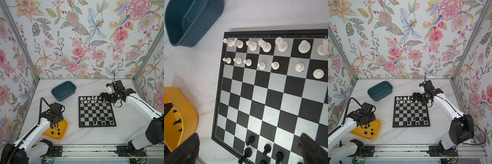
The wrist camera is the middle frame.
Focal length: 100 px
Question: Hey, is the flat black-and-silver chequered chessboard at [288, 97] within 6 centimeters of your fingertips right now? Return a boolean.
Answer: False

